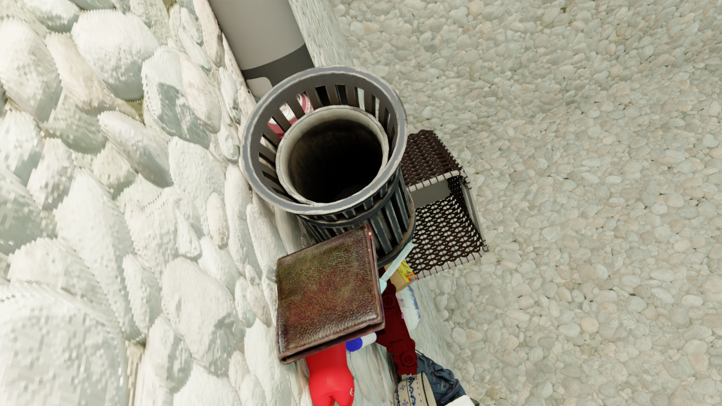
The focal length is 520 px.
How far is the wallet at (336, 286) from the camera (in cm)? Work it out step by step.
Opposite edges: (368, 226), (283, 363)
Physical span ≈ 14.6 cm
Apparent span = √((368 - 283)² + (363 - 226)²) = 161 px
Distance = focal length × physical span / apparent span = 520 × 14.6 / 161 = 47.2 cm
